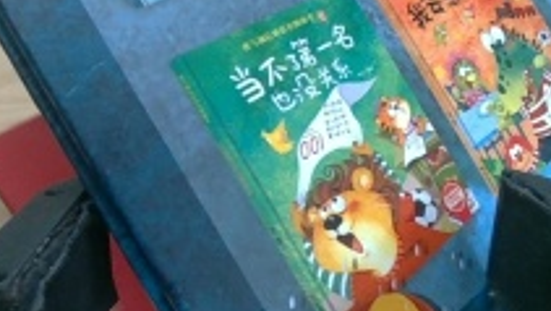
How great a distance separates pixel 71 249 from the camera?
0.249ft

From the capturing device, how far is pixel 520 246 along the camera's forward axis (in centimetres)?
9.1

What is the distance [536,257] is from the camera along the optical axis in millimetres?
88

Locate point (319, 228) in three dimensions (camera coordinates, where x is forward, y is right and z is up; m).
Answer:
(0.090, 0.007, -0.012)

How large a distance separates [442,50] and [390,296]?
0.161ft

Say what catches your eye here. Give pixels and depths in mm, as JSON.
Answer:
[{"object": "red book", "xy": [27, 168], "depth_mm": 166}, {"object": "cover", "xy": [317, 124], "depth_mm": 93}]

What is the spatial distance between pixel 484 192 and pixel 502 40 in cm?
3.7

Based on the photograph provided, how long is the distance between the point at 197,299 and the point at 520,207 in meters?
0.052

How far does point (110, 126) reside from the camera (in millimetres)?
80

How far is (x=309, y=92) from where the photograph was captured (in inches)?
3.71

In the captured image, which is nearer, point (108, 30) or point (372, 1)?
point (108, 30)

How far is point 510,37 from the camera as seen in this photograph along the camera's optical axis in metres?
0.125

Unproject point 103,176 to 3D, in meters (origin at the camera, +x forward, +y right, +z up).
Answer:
(0.078, -0.024, -0.003)

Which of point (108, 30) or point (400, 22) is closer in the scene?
point (108, 30)

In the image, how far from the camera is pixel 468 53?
116 mm

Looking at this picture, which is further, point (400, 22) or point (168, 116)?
point (400, 22)

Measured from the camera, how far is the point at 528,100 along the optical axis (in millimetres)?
122

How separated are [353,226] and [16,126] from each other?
12.3 centimetres
